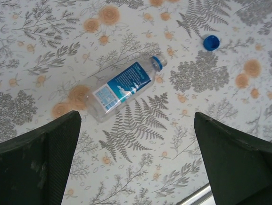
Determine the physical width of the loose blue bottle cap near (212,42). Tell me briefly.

Maybe 0.035 m.

